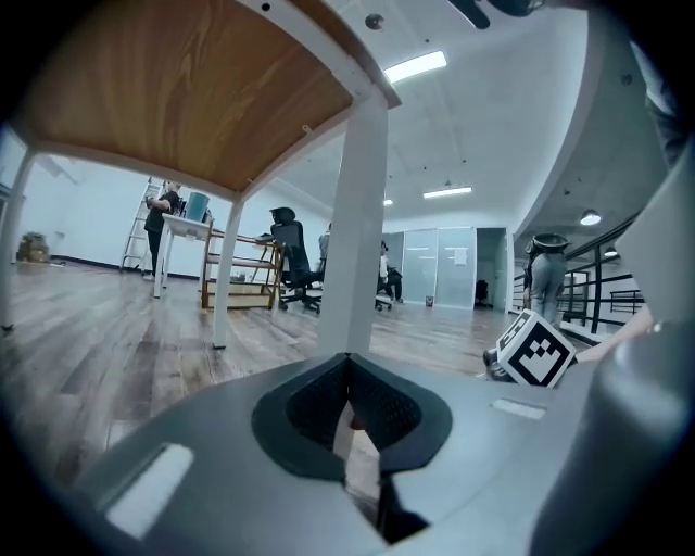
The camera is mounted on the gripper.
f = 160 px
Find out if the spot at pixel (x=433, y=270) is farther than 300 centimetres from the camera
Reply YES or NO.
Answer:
YES
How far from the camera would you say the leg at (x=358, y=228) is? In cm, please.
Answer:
18 centimetres
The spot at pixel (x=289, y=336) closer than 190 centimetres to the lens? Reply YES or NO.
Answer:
YES
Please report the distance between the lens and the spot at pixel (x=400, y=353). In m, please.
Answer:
0.86 metres
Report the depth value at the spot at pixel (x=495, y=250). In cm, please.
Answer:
383 centimetres
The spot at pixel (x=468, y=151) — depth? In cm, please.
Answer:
279 centimetres
